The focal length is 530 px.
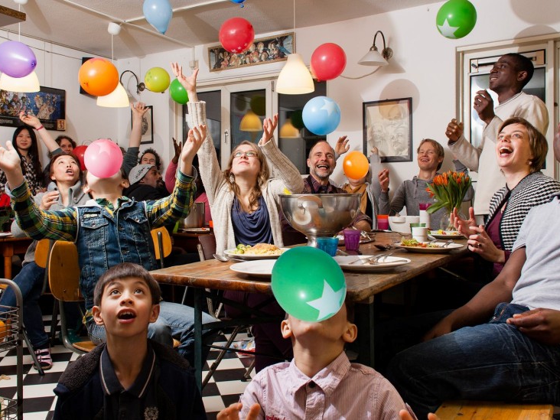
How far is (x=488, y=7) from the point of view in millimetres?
4761

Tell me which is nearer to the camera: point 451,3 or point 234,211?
point 234,211

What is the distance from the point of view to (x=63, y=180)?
3.51 metres

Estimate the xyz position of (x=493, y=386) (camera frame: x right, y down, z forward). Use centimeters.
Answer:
(55, 46, 138)

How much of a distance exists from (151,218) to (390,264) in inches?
46.9

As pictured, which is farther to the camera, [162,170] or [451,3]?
[162,170]

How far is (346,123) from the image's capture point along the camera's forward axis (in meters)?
5.52

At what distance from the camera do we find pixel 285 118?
600cm

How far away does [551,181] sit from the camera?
2.18 meters

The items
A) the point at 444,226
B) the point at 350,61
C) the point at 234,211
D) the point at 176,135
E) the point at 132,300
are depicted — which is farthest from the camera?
the point at 176,135

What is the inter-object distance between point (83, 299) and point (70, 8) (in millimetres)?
3822

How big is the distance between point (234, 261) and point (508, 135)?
136 centimetres

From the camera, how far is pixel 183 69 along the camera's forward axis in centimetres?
645

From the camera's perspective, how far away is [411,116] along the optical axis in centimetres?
515

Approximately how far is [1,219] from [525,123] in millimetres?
3866

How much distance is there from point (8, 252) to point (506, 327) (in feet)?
11.3

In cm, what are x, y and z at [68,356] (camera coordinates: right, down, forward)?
(-138, 96, 344)

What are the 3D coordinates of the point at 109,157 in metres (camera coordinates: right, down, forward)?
(-0.72, -0.22, 2.21)

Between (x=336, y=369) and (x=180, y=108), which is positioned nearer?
(x=336, y=369)

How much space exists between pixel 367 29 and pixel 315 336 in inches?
188

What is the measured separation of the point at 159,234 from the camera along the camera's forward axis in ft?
9.55

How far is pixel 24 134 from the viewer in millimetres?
5687

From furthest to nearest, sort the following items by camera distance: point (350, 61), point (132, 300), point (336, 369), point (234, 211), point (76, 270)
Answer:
point (350, 61) → point (234, 211) → point (76, 270) → point (132, 300) → point (336, 369)
